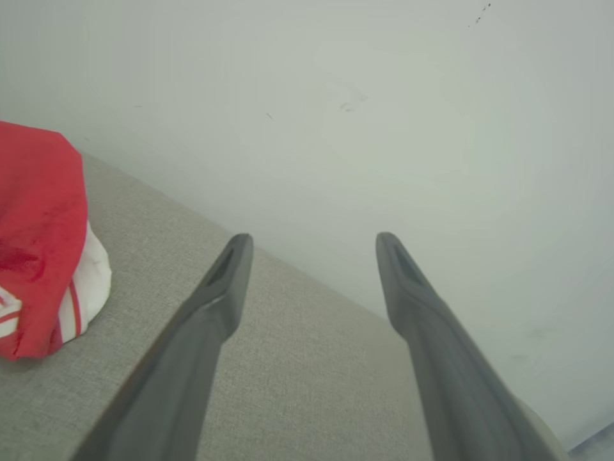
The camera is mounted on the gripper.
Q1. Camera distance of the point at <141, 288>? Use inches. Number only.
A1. 11.7

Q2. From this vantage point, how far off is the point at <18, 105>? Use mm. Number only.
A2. 573

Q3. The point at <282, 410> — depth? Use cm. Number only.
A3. 28.0

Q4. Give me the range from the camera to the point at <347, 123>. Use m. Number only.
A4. 0.570

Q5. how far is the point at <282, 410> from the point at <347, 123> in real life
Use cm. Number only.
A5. 46.8

